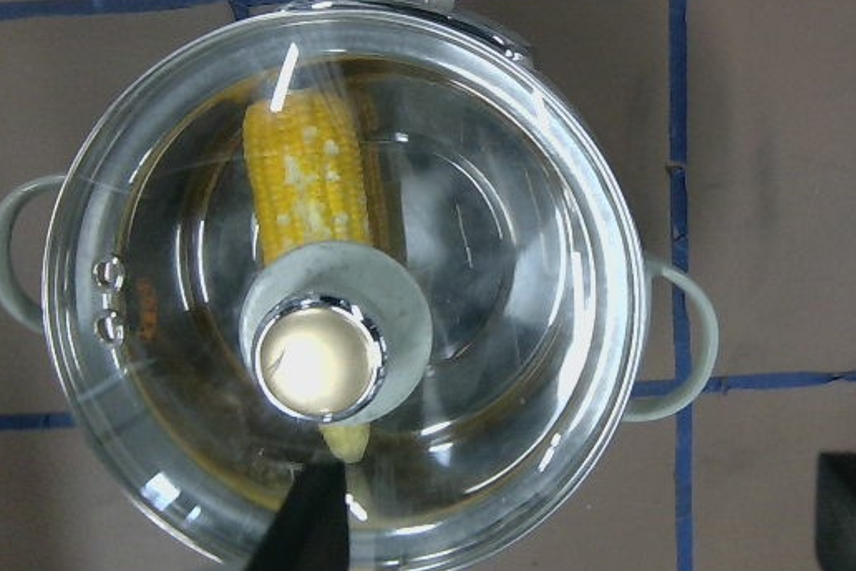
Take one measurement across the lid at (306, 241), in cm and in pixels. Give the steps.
True size ≈ 24.2 cm
Edge pixels: (173, 53), (517, 540)
Size in the image = √((517 − 173)² + (540 − 53)²) = 596 px
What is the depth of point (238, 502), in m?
0.335
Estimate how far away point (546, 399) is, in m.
0.355
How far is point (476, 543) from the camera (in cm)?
32.8
